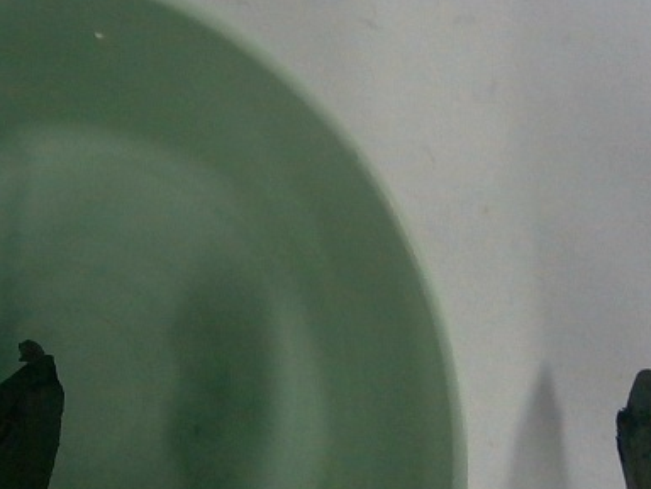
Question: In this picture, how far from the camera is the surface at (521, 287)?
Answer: About 4.9 in

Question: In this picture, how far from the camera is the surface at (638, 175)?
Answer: About 5.0 in

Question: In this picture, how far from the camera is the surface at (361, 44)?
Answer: About 5.0 in

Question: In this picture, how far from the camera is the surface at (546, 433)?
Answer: About 4.8 in

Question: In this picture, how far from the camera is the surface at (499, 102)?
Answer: About 5.0 in

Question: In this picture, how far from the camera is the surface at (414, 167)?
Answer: About 4.9 in

